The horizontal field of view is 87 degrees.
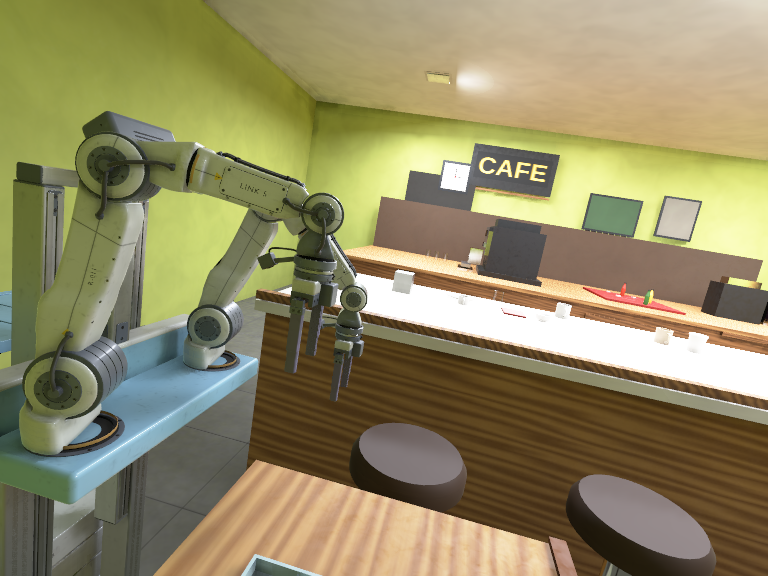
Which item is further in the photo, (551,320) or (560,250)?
(560,250)

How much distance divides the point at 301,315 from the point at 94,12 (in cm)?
357.1

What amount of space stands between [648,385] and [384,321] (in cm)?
109.1

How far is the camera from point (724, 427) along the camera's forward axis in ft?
5.319

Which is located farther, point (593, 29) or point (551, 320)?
point (593, 29)

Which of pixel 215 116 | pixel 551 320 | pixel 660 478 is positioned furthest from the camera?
pixel 215 116

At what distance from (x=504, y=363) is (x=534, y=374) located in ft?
0.477

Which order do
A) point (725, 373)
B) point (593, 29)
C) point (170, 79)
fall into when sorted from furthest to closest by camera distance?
point (170, 79), point (593, 29), point (725, 373)

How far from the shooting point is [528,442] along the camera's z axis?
5.831ft

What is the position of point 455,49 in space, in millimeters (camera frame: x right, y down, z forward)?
(699, -2333, 3982)

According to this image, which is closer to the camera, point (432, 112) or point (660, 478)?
point (660, 478)

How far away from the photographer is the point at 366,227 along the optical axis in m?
7.055

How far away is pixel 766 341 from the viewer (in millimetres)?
4040

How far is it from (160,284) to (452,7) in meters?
3.648

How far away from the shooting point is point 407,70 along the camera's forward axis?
4768 mm

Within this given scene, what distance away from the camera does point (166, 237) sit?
4038 mm

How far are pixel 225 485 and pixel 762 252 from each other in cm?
765.1

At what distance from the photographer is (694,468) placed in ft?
5.460

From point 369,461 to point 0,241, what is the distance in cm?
286.9

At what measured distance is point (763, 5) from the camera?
2.571 metres

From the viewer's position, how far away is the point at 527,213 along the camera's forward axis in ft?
21.437

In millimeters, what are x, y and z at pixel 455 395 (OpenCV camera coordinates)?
(318, 478, 1809)

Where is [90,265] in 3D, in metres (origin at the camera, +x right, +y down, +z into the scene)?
(-0.423, -0.032, 0.586)
